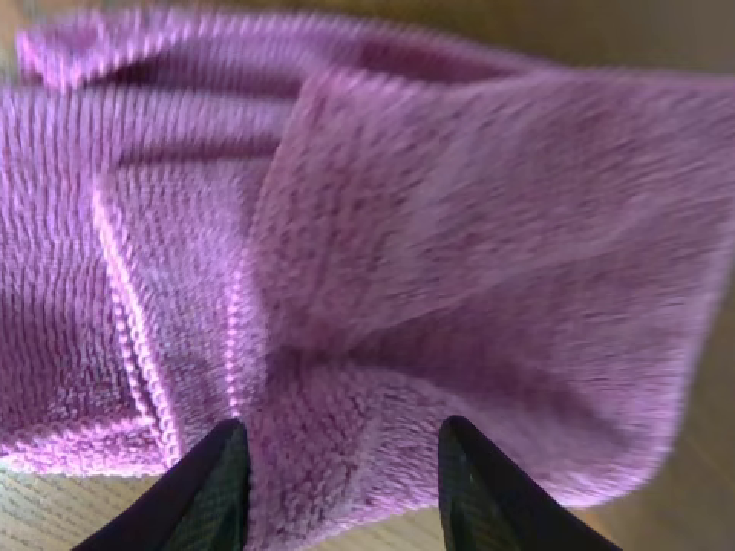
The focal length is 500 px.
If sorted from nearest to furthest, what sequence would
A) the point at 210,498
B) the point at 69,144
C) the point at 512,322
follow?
the point at 210,498 → the point at 69,144 → the point at 512,322

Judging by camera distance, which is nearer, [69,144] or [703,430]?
[69,144]

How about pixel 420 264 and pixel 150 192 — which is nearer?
pixel 150 192

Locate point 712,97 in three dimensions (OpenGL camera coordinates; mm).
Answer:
(98, 51, -147)

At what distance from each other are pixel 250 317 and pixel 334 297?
21 mm

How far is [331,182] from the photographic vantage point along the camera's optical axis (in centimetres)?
11.4

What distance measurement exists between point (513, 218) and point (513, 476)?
8.1 cm

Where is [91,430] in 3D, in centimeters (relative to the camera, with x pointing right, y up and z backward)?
(-6.4, -3.6, -11.1)

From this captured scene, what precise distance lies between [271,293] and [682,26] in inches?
5.40

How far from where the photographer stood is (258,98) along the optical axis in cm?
11.6

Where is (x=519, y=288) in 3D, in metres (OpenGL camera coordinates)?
(0.043, -0.004, -0.143)

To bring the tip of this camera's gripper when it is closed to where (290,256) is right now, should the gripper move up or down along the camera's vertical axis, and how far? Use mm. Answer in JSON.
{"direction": "up", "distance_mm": 39}

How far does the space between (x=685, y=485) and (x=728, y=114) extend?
5.75 inches

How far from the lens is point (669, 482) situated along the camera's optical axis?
0.669 feet

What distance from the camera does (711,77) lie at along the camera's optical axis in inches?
5.98

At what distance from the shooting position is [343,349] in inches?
5.08

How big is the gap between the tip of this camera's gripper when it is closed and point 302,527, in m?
0.020

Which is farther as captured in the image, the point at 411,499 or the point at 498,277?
the point at 498,277

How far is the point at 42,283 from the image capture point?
0.347 feet

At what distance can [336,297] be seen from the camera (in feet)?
0.405

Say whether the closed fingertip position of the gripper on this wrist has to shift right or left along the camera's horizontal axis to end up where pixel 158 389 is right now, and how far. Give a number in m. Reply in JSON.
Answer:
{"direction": "left", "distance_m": 0.043}

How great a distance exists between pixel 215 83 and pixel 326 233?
0.143 feet

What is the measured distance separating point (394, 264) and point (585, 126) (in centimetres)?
6.4

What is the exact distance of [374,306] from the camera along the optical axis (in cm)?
12.9

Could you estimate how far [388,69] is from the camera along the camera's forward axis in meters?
0.122

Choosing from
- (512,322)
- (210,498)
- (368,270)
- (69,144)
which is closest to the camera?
(210,498)

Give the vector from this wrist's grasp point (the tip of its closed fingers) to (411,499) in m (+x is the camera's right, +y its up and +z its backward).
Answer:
(0.016, -0.018, -0.022)
